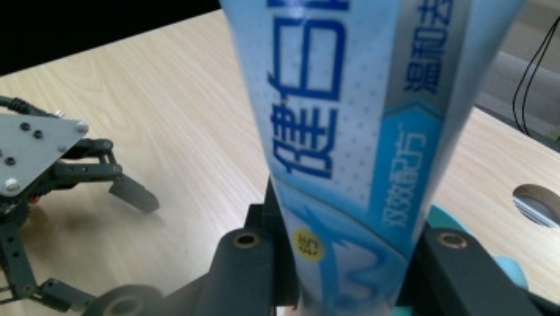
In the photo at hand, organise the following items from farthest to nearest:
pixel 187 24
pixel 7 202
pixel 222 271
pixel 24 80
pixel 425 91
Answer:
pixel 187 24, pixel 24 80, pixel 7 202, pixel 222 271, pixel 425 91

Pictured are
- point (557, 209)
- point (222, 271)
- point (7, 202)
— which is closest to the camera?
point (222, 271)

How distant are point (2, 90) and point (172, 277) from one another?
37.3cm

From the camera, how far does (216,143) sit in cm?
37.8

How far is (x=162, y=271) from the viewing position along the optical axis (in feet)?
0.910

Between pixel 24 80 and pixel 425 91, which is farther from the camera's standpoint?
pixel 24 80

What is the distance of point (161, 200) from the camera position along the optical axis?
327mm

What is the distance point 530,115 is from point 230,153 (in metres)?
1.495

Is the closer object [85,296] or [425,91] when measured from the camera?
[425,91]

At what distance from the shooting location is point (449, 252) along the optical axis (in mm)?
68

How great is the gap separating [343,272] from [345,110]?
0.036 meters

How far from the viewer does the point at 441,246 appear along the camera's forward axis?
70 millimetres

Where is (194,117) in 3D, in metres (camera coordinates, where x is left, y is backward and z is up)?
(0.100, -0.410, 0.048)

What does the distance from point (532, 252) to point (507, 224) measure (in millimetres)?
30

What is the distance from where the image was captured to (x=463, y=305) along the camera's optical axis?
54 mm

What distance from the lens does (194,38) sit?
0.541m

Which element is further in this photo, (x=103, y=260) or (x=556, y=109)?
(x=556, y=109)

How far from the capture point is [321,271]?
0.227 feet

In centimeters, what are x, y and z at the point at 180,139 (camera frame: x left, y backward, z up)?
(11.0, -38.5, 2.1)

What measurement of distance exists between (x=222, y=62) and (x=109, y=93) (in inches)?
6.02

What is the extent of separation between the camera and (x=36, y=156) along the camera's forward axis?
20.6 cm

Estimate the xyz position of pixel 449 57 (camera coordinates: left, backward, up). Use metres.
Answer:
(-0.021, -0.042, 0.013)

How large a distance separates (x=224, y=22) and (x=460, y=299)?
1.930 feet
